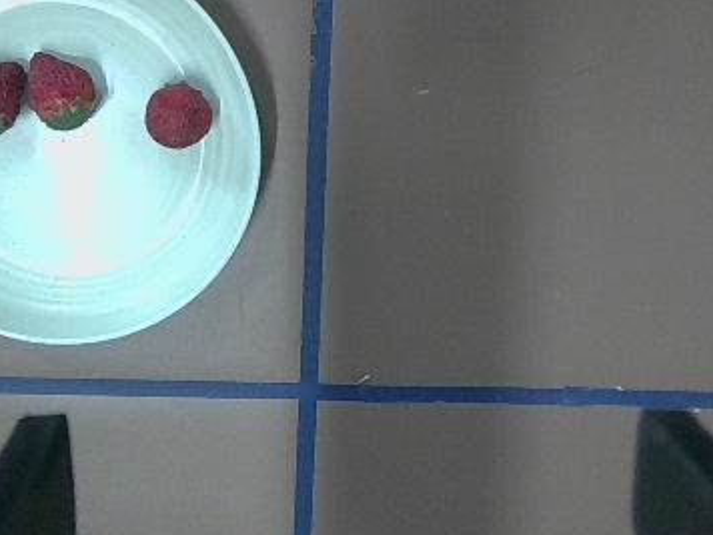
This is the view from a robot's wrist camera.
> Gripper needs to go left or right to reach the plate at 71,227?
Looks like left.
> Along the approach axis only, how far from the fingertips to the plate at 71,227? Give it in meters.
Roughly 0.314 m ahead of the tips.
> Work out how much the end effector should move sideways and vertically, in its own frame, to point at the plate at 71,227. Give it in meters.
Go 0.127 m to the left and 0.039 m down.
